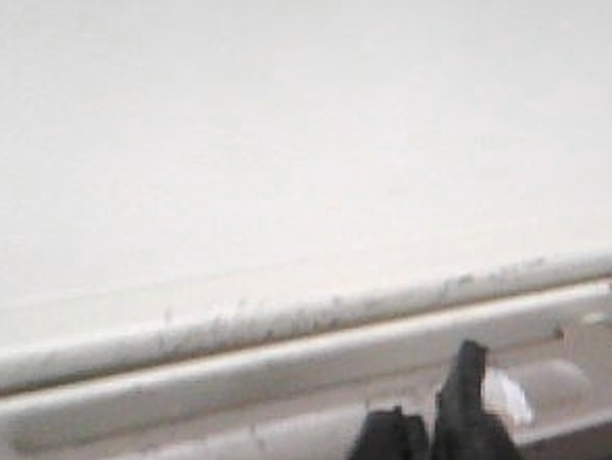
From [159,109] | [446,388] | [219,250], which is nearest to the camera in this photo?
[446,388]

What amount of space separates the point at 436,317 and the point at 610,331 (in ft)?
0.14

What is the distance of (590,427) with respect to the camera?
0.608ft

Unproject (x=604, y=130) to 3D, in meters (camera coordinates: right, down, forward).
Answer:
(0.078, -0.026, 0.261)

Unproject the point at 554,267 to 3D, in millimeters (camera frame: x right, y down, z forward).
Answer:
(51, 8, 205)

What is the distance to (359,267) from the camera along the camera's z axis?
0.20m

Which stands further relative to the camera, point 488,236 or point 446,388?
point 488,236

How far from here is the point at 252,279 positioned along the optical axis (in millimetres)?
192

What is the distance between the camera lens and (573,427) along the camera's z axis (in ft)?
0.60

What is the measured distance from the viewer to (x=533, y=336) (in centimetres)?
20.7

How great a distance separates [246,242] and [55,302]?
38 mm

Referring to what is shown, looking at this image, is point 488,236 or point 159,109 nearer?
point 488,236

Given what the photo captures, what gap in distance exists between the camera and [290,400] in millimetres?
189

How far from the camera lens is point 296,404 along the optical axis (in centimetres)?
18.8

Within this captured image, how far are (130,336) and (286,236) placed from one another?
4.1cm

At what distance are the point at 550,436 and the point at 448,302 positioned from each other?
0.03 m

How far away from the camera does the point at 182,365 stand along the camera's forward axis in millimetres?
182

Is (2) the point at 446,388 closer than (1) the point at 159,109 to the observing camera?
Yes

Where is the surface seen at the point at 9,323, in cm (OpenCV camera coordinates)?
(-4.9, 1.6, 17.9)

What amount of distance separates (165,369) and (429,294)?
5.1 cm

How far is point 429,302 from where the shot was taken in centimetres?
19.5

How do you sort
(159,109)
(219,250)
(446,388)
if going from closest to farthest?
(446,388) → (219,250) → (159,109)

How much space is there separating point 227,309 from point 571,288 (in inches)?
2.89
